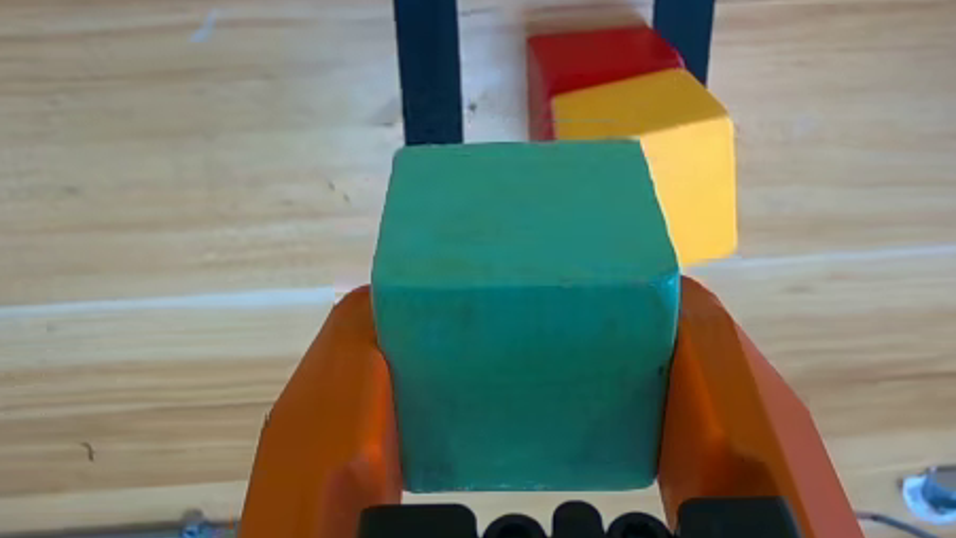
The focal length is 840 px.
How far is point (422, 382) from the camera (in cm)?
11.8
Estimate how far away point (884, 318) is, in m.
0.329
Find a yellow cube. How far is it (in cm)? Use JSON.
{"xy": [670, 111], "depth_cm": 20.5}
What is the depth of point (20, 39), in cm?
25.6
